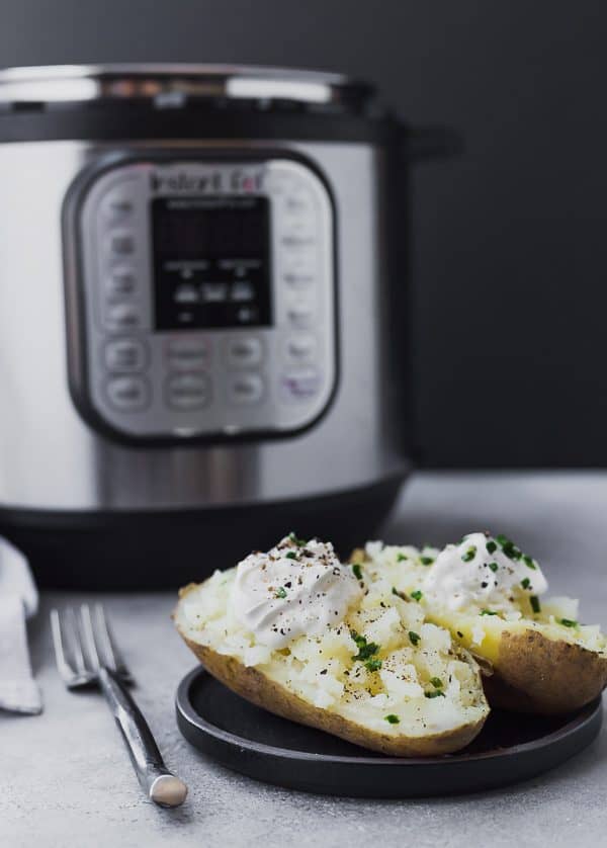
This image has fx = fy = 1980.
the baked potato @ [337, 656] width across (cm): 6.3
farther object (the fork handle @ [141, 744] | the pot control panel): pot control panel
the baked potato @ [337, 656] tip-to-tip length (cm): 12.5
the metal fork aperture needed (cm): 2.8
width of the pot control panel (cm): 14.2
